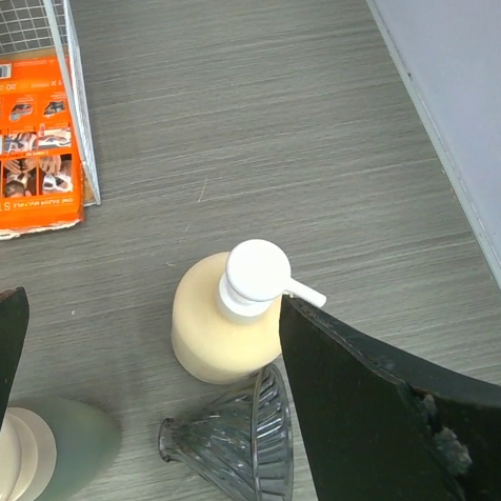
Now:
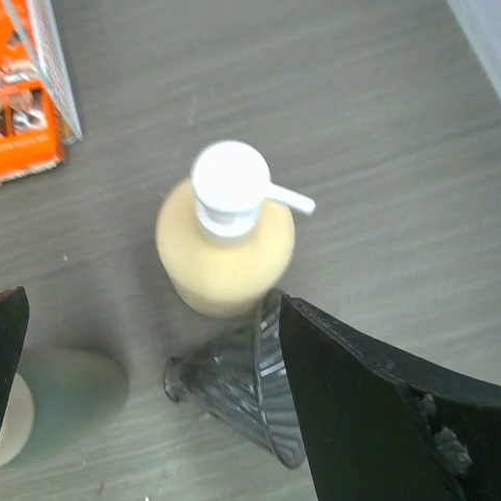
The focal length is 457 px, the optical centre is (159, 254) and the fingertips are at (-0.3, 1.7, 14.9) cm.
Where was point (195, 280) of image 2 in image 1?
[202, 348]
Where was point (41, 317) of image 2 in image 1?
[44, 366]
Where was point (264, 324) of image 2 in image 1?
[262, 390]
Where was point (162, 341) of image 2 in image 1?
[157, 402]
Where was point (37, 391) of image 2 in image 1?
[39, 435]
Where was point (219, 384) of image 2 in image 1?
[213, 446]
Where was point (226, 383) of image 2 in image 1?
[220, 445]
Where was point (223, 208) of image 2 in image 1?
[251, 295]
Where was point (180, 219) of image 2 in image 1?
[199, 292]
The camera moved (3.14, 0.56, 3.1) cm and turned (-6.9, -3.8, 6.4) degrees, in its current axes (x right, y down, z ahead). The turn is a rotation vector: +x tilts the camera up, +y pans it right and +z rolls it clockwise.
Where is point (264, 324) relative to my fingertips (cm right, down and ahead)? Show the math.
In image 1: (262, 390)
Lens distortion: small
With the camera's turn undone = (262, 390) rotated by (6.9, 3.8, -6.4) degrees = (303, 320)
Shift in x = 303 - 264 = 39 px
Pixels from centre = 303 - 159 = 144 px
Depth = (focal length * move right - pixels from centre * move ahead) / shift = (457 * 3.14 - 144 * 3.1) / 39 = (1434.98 - 446.4) / 39 = 988.58 / 39 = 25.3 cm
Right of the camera = (x - centre x) * depth / focal length = (264 - 159) * 25.3 / 457 = 5.8 cm
Down from the camera = (y - centre y) * depth / focal length = (324 - 254) * 25.3 / 457 = 3.9 cm
Offset = (right, down, depth) - fingertips = (5.8, 3.9, 25.3) - (-0.3, 1.7, 14.9) = (6.1, 2.2, 10.4) cm
Would closing now pinch that exact spot? no
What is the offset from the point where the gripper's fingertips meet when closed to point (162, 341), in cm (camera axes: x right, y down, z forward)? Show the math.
In image 1: (157, 402)
Lens distortion: small
With the camera's turn undone = (157, 402) rotated by (6.9, 3.8, -6.4) degrees = (200, 341)
Shift in x = 200 - 162 = 38 px
Pixels from centre = 200 - 159 = 41 px
Depth = (focal length * move right - pixels from centre * move ahead) / shift = (457 * 3.14 - 41 * 3.1) / 38 = (1434.98 - 127.1) / 38 = 1307.88 / 38 = 34.4 cm
Right of the camera = (x - centre x) * depth / focal length = (162 - 159) * 34.4 / 457 = 0.2 cm
Down from the camera = (y - centre y) * depth / focal length = (341 - 254) * 34.4 / 457 = 6.5 cm
Offset = (right, down, depth) - fingertips = (0.2, 6.5, 34.4) - (-0.3, 1.7, 14.9) = (0.5, 4.8, 19.5) cm
Would closing now pinch that exact spot? no
